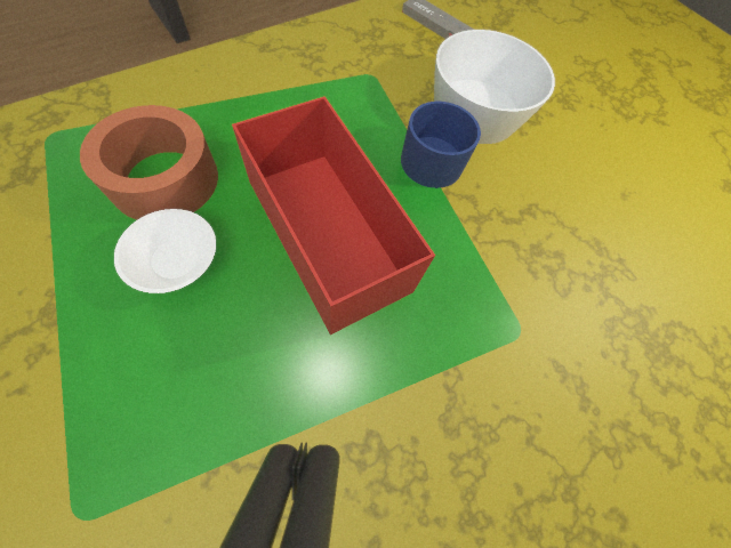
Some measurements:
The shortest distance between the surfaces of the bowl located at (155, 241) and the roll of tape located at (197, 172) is 5 millimetres.
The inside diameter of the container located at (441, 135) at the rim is 70 millimetres.
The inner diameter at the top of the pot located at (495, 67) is 135 millimetres.
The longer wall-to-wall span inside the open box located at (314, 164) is 187 millimetres.
